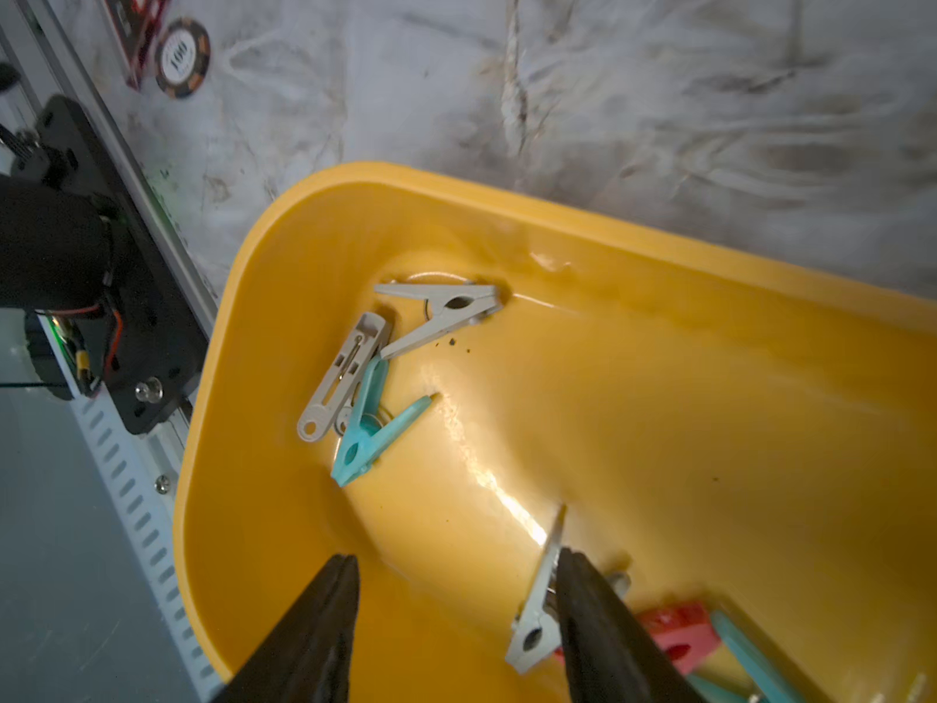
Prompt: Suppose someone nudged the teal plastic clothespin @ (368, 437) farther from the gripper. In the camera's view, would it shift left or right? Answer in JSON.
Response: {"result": "left"}

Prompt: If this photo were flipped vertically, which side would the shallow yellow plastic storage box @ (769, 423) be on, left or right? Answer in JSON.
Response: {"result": "right"}

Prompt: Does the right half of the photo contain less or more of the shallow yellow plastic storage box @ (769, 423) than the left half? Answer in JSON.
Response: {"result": "more"}

